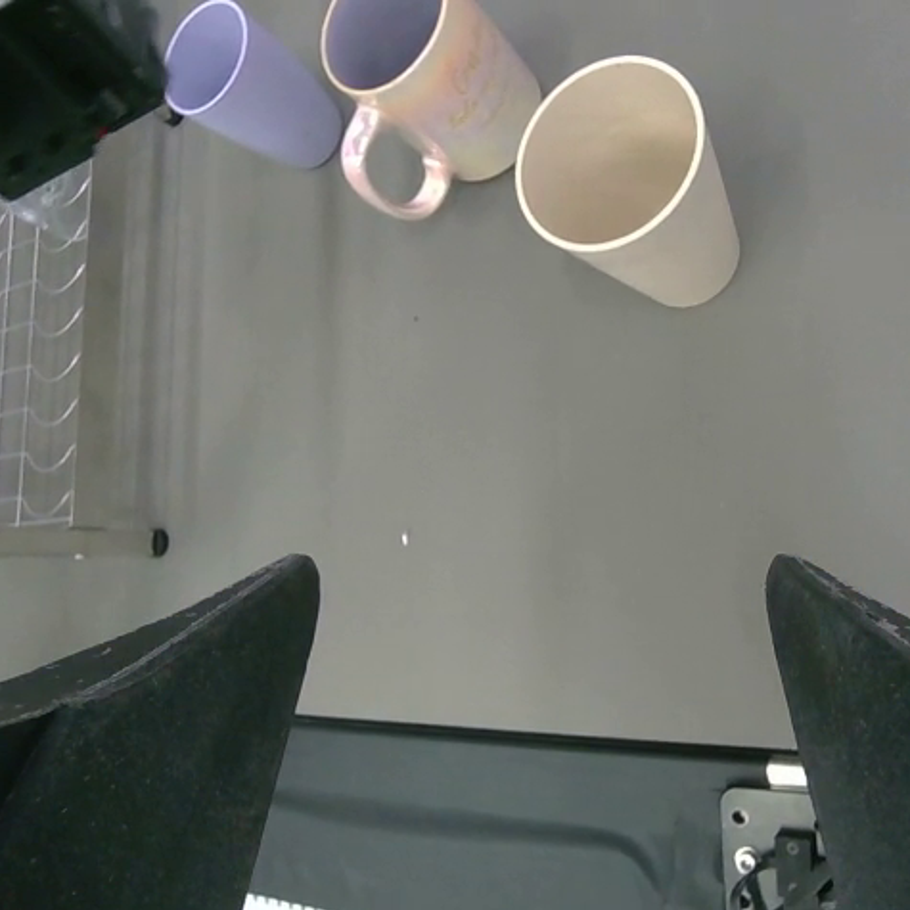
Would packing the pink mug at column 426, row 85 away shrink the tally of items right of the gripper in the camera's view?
no
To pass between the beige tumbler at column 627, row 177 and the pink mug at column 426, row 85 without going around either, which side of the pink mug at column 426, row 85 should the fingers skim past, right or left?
right
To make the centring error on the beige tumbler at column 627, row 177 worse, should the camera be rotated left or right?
left
